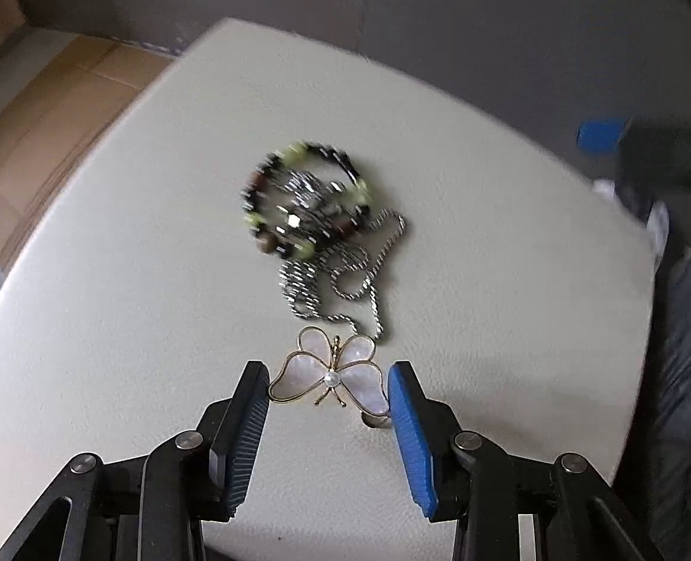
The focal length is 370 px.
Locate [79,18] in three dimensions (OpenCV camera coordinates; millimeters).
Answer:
(-827, -835, 696)

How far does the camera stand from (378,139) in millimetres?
196

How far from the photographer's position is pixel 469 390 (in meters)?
0.161

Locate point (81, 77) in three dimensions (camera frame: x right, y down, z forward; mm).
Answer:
(-733, -574, 709)

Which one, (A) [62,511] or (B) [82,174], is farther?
(B) [82,174]

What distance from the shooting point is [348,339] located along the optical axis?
15.8 cm

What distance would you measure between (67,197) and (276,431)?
17.1 centimetres

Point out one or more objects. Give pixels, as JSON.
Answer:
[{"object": "butterfly brooch", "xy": [331, 379]}]

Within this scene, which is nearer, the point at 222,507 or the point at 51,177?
the point at 222,507

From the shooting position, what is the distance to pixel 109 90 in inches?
27.66

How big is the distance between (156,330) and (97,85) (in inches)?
37.94

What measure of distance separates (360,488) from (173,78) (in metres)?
0.257

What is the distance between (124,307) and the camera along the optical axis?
0.490 ft

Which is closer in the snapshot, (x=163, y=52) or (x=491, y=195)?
(x=491, y=195)

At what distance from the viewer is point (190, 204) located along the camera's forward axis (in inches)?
6.67

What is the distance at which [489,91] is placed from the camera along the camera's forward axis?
529mm

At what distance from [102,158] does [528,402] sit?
0.270m

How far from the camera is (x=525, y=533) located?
0.485 ft
